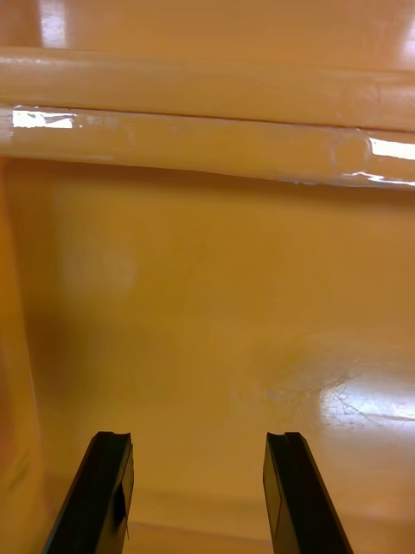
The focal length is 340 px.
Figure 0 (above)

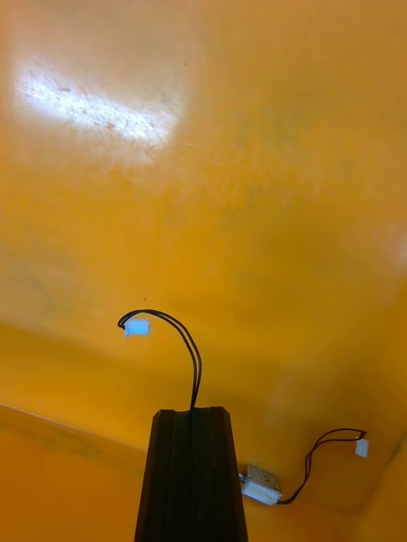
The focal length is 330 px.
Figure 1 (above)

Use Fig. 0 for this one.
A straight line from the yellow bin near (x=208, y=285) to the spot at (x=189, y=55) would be 11 cm long.
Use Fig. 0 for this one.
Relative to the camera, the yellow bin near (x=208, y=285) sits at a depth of 19 cm.
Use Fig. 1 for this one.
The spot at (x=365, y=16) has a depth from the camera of 13 cm.
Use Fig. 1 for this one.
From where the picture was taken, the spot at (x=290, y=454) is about 18 cm away.
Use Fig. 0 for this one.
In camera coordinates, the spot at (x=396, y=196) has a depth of 16 cm.
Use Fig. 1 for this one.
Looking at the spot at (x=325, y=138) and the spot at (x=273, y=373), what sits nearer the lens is the spot at (x=325, y=138).
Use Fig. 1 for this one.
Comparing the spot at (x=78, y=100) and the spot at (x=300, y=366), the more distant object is the spot at (x=300, y=366).
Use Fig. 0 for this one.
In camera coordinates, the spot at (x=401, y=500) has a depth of 23 cm.
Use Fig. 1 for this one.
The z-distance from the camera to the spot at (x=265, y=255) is 16 cm.
